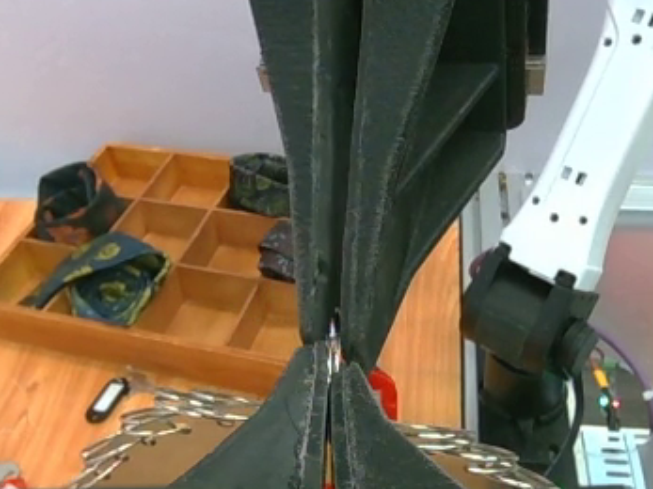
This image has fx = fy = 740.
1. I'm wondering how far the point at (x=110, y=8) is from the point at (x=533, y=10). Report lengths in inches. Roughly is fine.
26
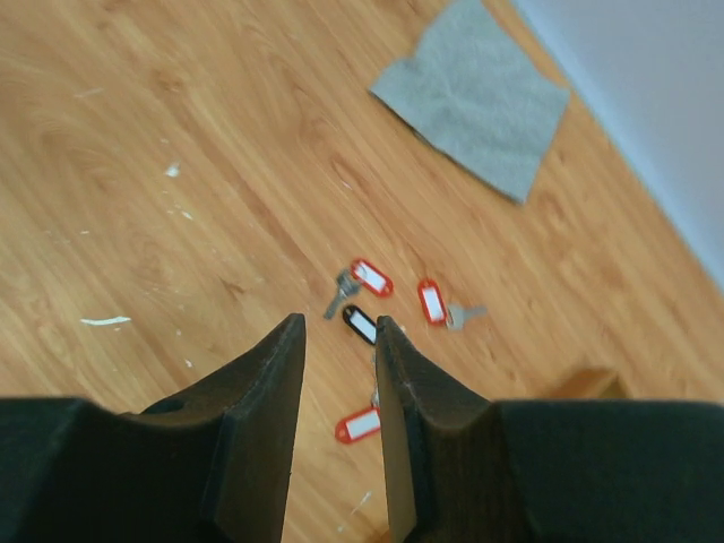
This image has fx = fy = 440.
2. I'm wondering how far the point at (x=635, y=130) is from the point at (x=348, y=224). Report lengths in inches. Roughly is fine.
17
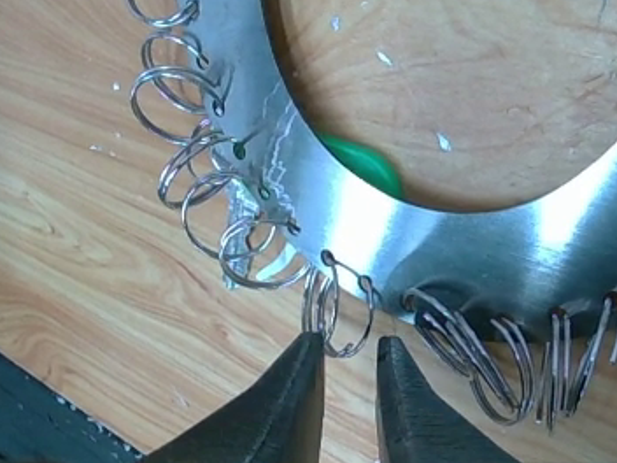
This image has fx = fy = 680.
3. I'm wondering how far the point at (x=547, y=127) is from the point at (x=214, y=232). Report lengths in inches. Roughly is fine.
4
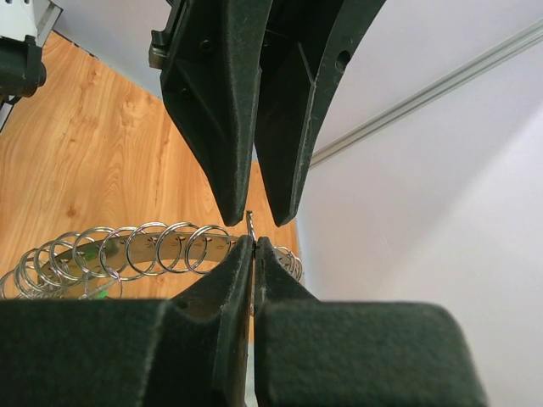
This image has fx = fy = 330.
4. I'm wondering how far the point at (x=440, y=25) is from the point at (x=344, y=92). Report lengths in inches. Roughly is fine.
10
